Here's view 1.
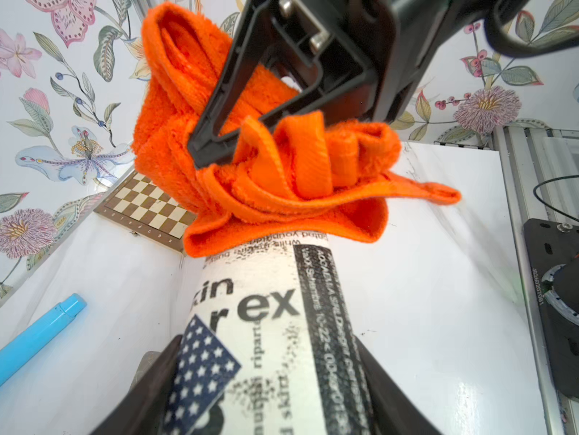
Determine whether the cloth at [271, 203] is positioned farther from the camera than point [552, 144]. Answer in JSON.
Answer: {"estimate": false}
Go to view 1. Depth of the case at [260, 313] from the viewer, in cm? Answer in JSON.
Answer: {"estimate_cm": 6.9}
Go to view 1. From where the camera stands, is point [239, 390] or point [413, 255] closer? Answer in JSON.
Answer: {"estimate": "point [239, 390]"}
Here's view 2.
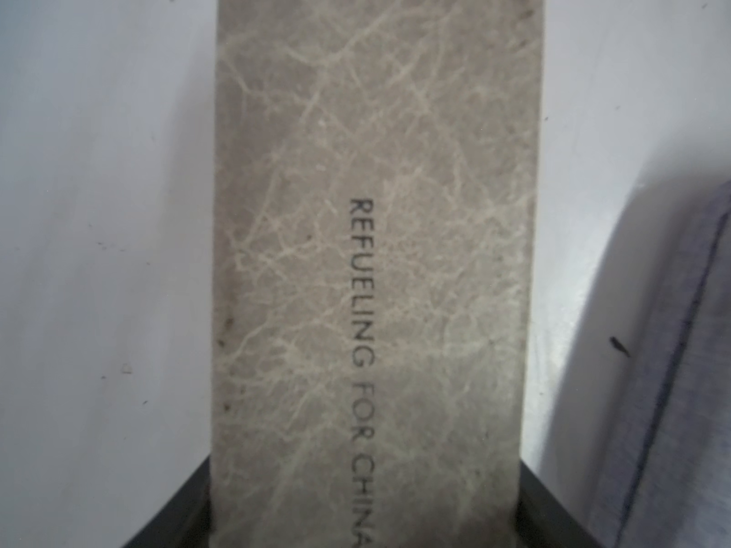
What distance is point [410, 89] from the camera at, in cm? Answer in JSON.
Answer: {"estimate_cm": 6.1}
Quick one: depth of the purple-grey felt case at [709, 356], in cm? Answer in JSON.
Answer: {"estimate_cm": 9.0}
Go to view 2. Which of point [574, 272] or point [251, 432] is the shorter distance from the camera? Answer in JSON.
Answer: {"estimate": "point [251, 432]"}
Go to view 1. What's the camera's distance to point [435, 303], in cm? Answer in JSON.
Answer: {"estimate_cm": 31.6}
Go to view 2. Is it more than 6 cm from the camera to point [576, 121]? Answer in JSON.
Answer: {"estimate": true}
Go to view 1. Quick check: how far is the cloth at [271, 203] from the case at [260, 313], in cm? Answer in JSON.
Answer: {"estimate_cm": 3.4}
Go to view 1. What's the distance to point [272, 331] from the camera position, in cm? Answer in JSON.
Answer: {"estimate_cm": 6.5}
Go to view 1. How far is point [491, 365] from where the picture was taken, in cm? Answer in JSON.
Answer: {"estimate_cm": 27.7}
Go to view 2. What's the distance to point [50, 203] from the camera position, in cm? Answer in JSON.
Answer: {"estimate_cm": 12.6}
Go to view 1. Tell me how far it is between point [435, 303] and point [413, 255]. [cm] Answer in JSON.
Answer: {"estimate_cm": 6.3}
